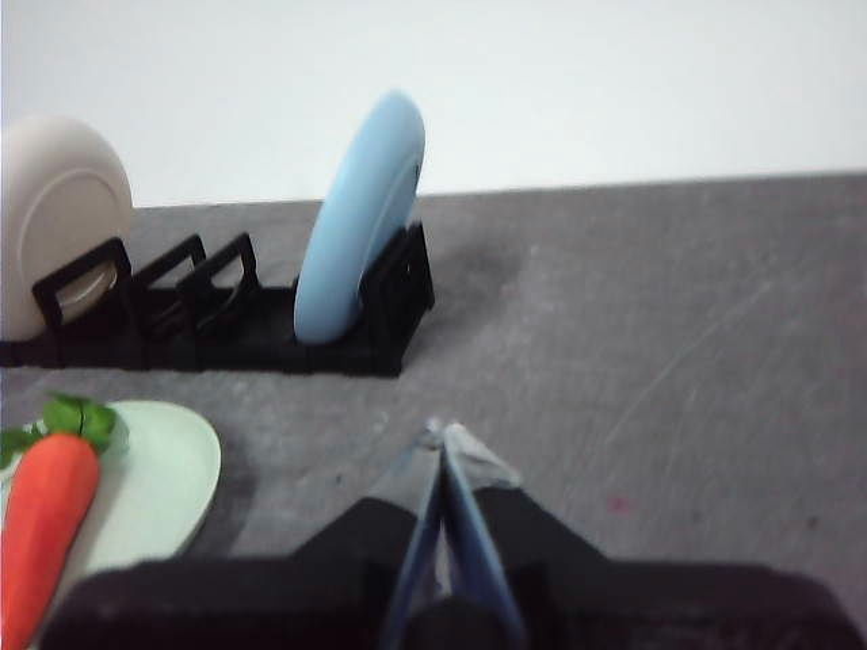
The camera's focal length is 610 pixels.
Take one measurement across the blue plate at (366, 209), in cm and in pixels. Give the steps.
Real size ≈ 17.5 cm
Edge pixels: (304, 341), (414, 106)
Size in the image = √((414 − 304)² + (341 − 106)²) = 259 px
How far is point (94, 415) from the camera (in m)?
0.41
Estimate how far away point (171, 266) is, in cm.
52.0
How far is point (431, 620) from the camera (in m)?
0.07
